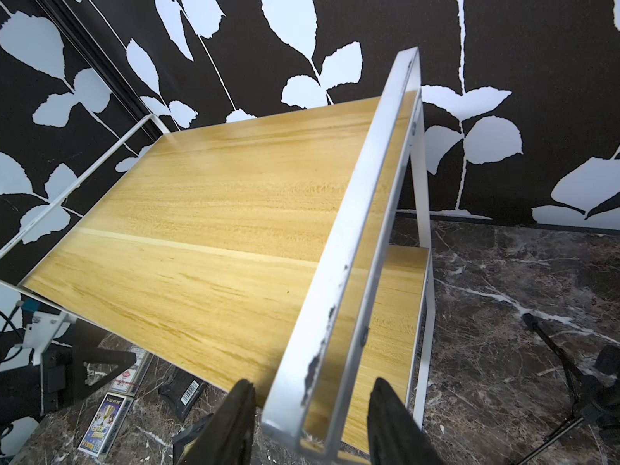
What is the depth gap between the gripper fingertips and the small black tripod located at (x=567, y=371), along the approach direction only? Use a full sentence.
Looking down the gripper's axis, the fingertips are behind the small black tripod located at (x=567, y=371) by 14.2 centimeters.

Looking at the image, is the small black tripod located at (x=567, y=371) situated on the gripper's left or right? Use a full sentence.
Relative to the end effector, the small black tripod located at (x=567, y=371) falls on the right.

